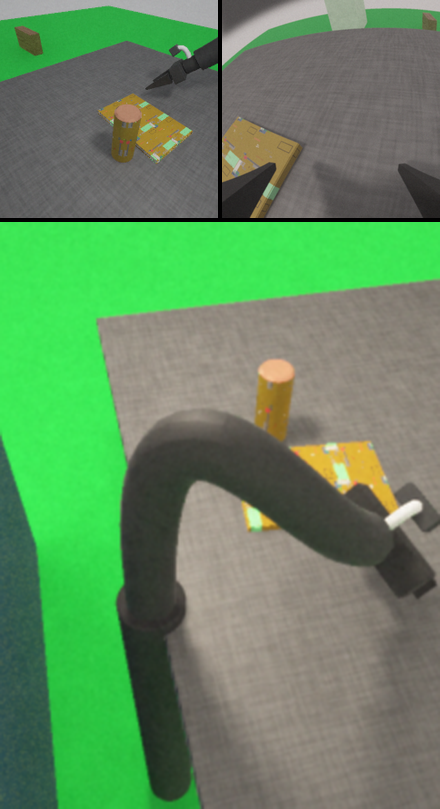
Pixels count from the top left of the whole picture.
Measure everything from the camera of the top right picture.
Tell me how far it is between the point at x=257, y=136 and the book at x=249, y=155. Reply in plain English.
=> The direct distance between the point at x=257, y=136 and the book at x=249, y=155 works out to 3.1 cm.
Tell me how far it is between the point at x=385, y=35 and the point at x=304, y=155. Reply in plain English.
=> The direct distance between the point at x=385, y=35 and the point at x=304, y=155 works out to 34.2 cm.
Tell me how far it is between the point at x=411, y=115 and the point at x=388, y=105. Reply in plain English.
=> The direct distance between the point at x=411, y=115 and the point at x=388, y=105 works out to 3.3 cm.
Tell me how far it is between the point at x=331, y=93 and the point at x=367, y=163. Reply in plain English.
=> The direct distance between the point at x=331, y=93 and the point at x=367, y=163 works out to 12.2 cm.
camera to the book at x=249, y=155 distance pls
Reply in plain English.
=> Looking through the camera, the book at x=249, y=155 is about 16.9 cm away.
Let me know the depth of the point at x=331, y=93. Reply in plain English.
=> The point at x=331, y=93 sits 22.5 cm from the camera.
